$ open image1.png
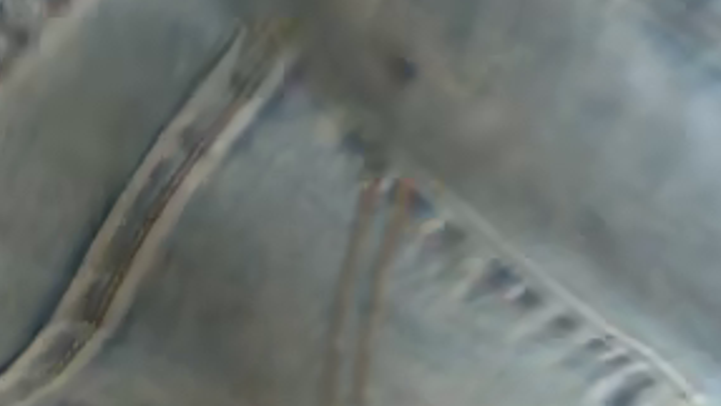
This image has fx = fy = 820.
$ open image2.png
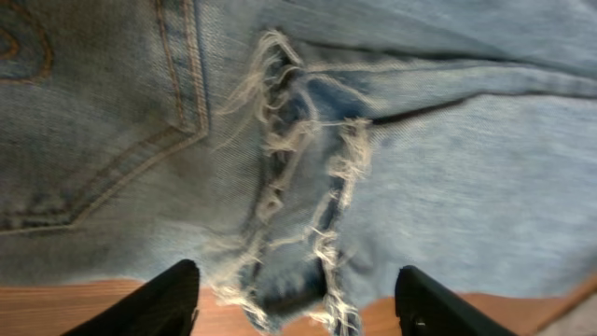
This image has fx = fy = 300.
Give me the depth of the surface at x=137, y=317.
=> 6.1 centimetres
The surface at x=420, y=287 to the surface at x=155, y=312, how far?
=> 6.4 centimetres
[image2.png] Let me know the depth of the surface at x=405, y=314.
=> 8.7 centimetres
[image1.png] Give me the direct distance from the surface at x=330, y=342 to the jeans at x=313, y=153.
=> 4.9 centimetres
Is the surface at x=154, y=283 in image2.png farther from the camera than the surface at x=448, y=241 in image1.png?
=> no
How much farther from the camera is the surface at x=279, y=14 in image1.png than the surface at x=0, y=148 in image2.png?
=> 9.6 centimetres
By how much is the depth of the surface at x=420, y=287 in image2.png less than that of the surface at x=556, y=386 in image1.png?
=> 13.2 centimetres
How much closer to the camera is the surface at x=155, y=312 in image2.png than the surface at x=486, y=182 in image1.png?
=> 13.3 centimetres
